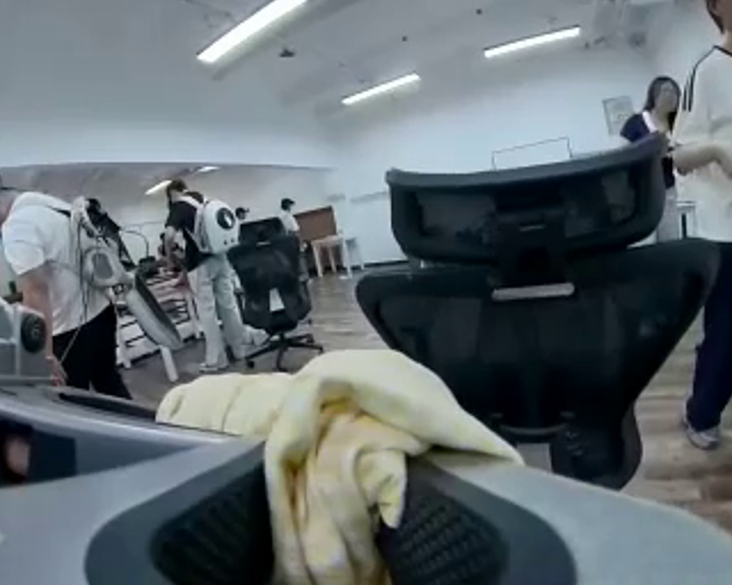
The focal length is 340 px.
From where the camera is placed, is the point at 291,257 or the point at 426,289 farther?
the point at 291,257

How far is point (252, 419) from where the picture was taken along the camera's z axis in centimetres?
12.8

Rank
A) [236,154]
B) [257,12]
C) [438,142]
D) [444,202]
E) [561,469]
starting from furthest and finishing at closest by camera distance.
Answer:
[438,142] > [236,154] > [257,12] > [561,469] > [444,202]

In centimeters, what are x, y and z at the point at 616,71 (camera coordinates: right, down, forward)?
(373.6, -312.9, 391.2)

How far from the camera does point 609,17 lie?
320.4cm

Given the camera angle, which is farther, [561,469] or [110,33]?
[110,33]

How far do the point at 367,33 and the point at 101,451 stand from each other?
16.277 ft

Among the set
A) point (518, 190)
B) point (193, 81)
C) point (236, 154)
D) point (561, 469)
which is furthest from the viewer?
point (236, 154)

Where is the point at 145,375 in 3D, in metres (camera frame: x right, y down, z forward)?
(-1.948, 0.774, 2.699)

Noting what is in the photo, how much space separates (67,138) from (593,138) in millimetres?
6661

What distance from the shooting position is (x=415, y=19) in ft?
11.725

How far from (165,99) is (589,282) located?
457.7 cm

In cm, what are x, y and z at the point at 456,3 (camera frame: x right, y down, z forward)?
(115.1, -342.7, 330.4)

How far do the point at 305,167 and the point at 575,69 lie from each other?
452.3cm

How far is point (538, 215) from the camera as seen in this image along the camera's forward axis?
0.937 ft

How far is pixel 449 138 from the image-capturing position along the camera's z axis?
5194 mm

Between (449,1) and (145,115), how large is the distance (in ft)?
12.561

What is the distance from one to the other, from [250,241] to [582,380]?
2.164m

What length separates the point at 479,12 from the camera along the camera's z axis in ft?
11.517

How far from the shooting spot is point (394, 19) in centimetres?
351.9

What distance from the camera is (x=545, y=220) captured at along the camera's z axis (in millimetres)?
286

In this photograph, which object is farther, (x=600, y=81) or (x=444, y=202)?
(x=600, y=81)

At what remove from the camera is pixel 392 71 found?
15.823ft
